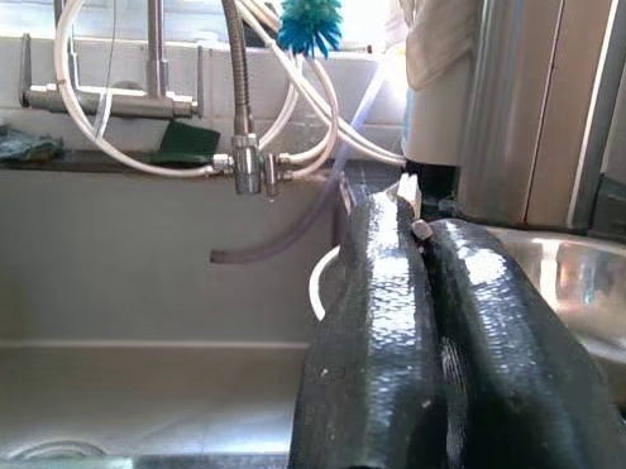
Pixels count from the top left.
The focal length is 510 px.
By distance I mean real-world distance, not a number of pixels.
Point (496, 175) and point (340, 211) are 0.159 m apart.
Out of point (496, 175) and point (340, 211), closest to the camera is point (496, 175).
In camera coordinates, point (223, 161) has a depth of 0.441 m.
In this image, the depth of point (147, 133) is roughly 0.583 m.
Comparing point (73, 367) and point (486, 347), the more distant object is point (73, 367).
